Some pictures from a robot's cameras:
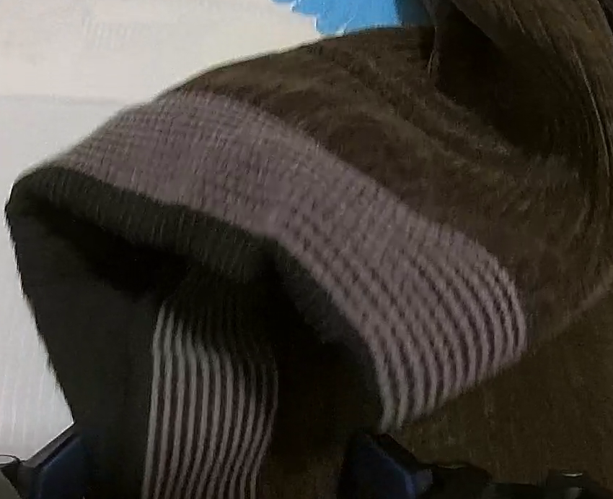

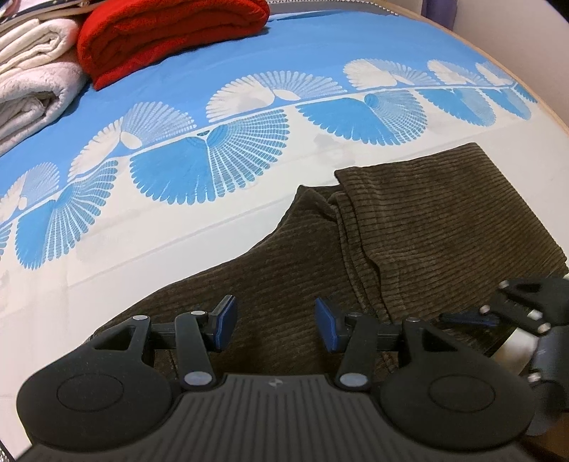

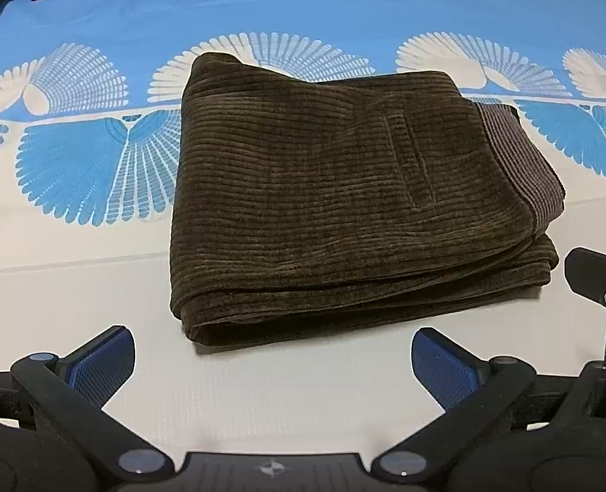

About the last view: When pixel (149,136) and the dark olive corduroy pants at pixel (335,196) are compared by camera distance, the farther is pixel (149,136).
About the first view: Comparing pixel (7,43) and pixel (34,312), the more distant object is pixel (7,43).
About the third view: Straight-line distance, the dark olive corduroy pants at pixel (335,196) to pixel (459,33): 0.484m.
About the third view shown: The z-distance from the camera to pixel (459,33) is 0.653m.
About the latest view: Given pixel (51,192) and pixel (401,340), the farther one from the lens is pixel (51,192).
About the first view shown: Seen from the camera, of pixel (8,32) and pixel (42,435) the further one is pixel (8,32).
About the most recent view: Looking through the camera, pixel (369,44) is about 0.606m away.
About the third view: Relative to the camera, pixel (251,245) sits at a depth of 0.328m.
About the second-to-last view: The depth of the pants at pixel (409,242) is 0.262m.
